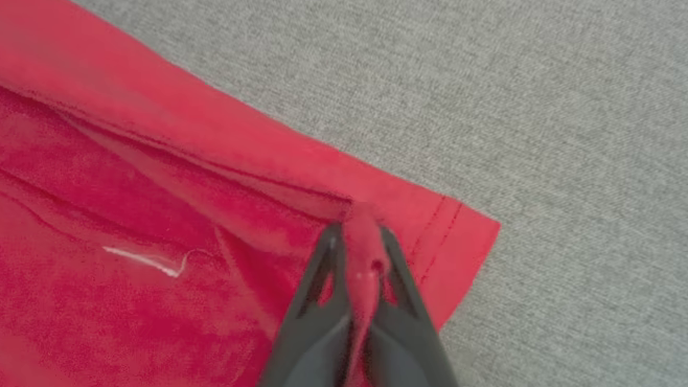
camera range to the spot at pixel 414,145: 17.6 cm
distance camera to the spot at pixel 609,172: 17.4 cm
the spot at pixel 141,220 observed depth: 17.0 cm
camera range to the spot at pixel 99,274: 17.0 cm
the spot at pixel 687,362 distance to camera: 16.1 cm
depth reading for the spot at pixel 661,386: 16.0 cm
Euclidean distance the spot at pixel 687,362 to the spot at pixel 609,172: 6.5 cm
